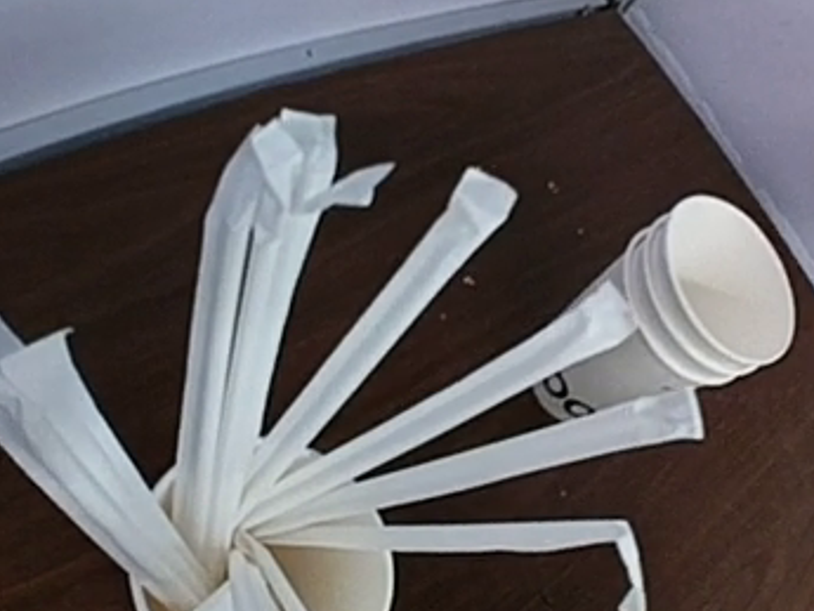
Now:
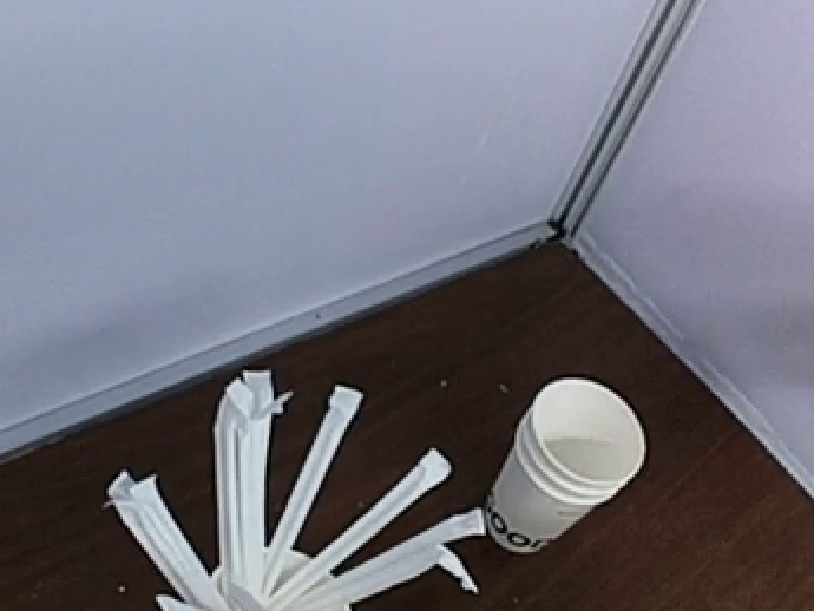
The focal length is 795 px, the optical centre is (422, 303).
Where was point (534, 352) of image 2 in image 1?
[583, 146]
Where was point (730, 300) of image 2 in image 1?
[813, 130]
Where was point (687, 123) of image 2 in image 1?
out of view
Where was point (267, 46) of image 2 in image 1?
out of view
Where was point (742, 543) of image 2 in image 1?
[807, 433]
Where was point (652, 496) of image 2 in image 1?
hidden
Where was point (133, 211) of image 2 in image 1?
out of view
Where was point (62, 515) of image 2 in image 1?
out of view
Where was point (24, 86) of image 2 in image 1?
out of view
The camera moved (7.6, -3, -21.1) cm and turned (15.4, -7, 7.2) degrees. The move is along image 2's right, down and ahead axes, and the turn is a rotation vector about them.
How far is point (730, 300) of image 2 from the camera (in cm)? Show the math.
Match in image 1: (813, 130)
Lens distortion: too large to triangulate
Depth ~ 83.1 cm
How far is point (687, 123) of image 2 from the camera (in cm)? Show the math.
Match in image 1: out of view, so can't triangulate
Depth ~ 80.4 cm
